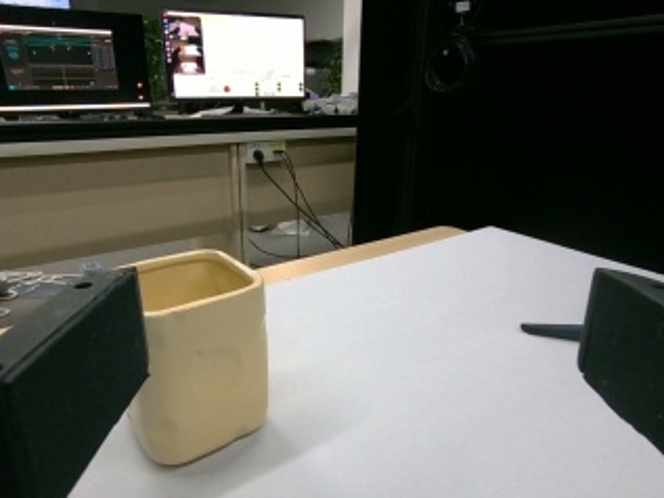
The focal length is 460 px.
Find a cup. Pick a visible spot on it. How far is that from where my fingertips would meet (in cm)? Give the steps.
Where the fingertips would meet: pixel (367, 276), depth ≈ 11.2 cm
Cup: pixel (197, 354), depth ≈ 24.5 cm
Ahead = object depth - fingertip depth = 24.5 - 11.2 = 13.3 cm
Right of the fingertips ≈ -7.9 cm
Down from the fingertips ≈ 5.0 cm
Straight-line distance = √(ahead² + right² + down²) = √(13.3² + (-7.9)² + 5.0²) = 16.3 cm
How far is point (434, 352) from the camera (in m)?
0.396
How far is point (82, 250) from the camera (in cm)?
151.7
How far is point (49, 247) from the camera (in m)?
1.456
